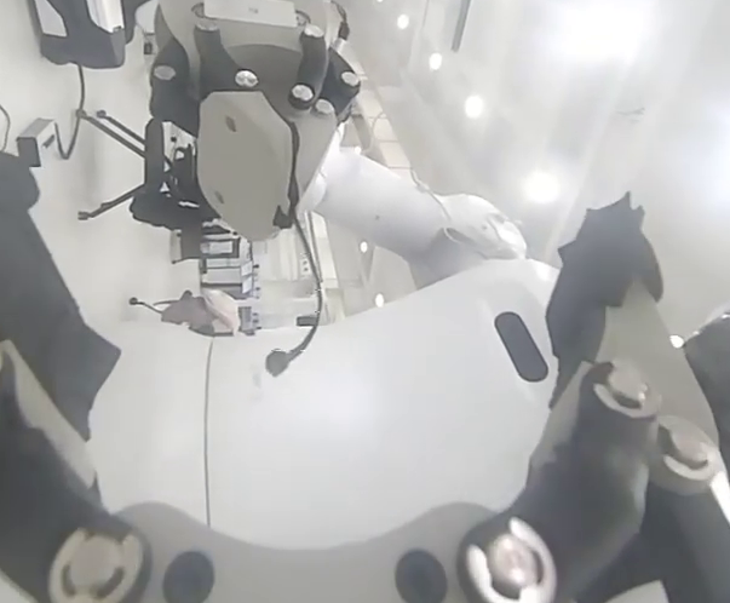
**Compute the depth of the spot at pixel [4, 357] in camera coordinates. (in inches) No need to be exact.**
roughly 3 inches

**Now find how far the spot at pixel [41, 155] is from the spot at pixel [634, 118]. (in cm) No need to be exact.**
roughly 470 centimeters

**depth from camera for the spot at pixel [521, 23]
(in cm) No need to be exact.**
roughly 544 centimeters

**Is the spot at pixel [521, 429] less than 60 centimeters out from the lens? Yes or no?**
yes

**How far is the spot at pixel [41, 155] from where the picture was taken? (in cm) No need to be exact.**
roughly 230 centimeters

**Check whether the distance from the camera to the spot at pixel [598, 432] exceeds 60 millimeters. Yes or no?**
yes

